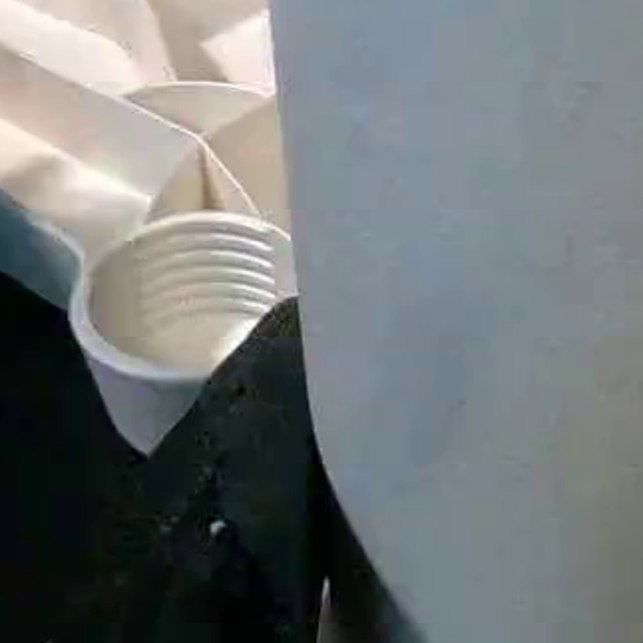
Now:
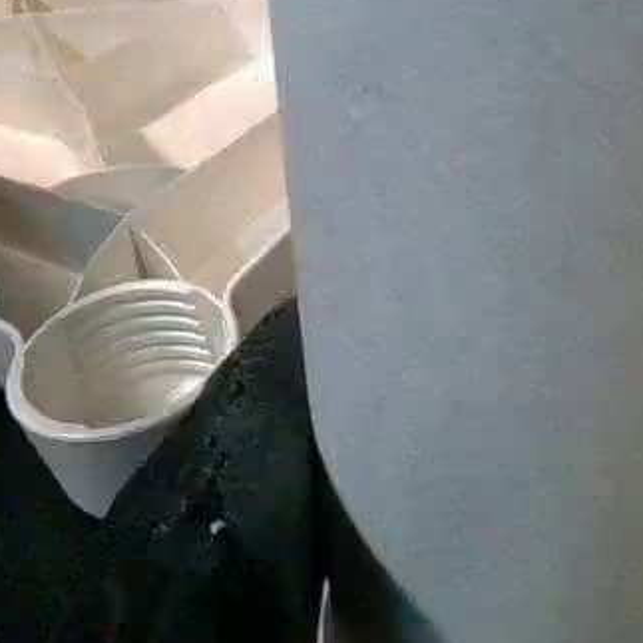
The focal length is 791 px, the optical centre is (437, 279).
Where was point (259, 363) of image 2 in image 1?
on the gripper
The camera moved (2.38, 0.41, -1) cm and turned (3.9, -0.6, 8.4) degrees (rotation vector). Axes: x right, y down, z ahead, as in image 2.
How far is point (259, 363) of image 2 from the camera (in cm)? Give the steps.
Match in image 1: it moves with the camera, so can't triangulate
Depth by eye ≈ 7.6 cm
